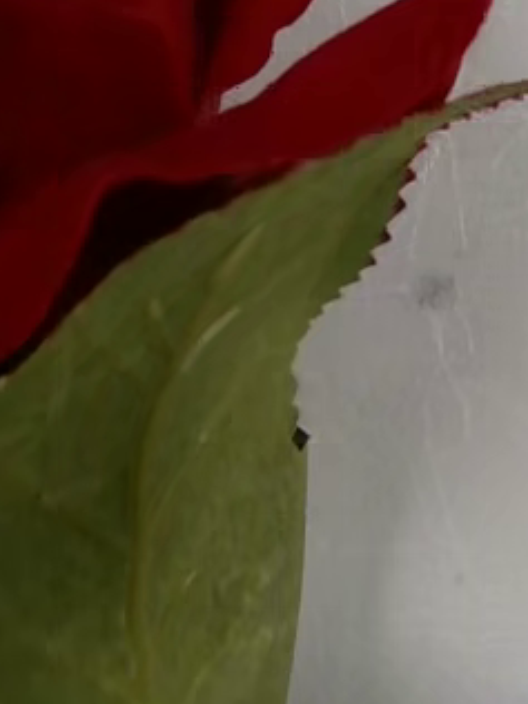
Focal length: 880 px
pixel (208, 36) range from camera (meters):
0.106
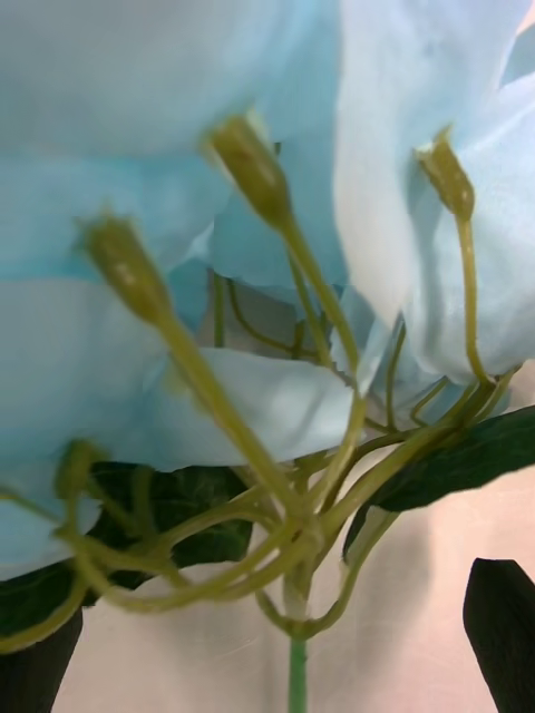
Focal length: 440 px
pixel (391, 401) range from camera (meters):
0.118
